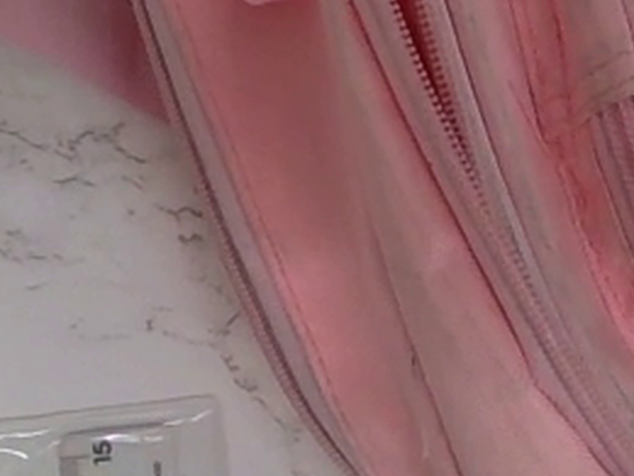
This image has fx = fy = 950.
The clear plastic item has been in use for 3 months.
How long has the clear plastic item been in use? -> 3 months
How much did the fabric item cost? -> I can't tell its price from the photo.
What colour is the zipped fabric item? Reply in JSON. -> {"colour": "pink"}
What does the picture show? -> A close-up of a pink fabric item with zips on a pale marbled surface, with a clear plastic item in the bottom left corner.
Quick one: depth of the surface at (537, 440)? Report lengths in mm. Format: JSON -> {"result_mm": 176}
